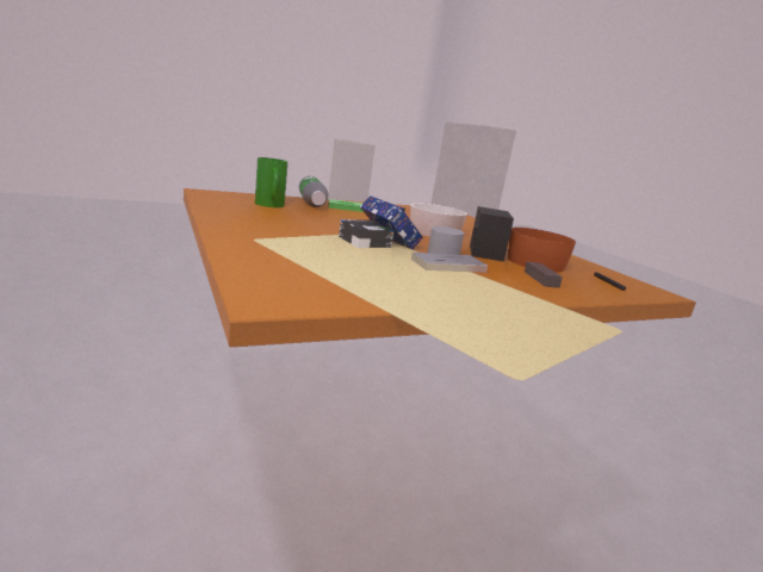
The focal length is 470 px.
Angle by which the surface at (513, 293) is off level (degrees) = 0 deg
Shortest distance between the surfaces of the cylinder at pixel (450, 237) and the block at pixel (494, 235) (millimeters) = 32 mm
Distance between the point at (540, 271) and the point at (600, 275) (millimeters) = 158 mm
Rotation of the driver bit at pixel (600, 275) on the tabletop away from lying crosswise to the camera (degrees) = 79 deg
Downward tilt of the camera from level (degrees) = 18 deg
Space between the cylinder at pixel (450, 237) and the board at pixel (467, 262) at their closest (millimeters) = 9 mm
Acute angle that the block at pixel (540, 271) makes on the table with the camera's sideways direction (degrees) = 83 deg
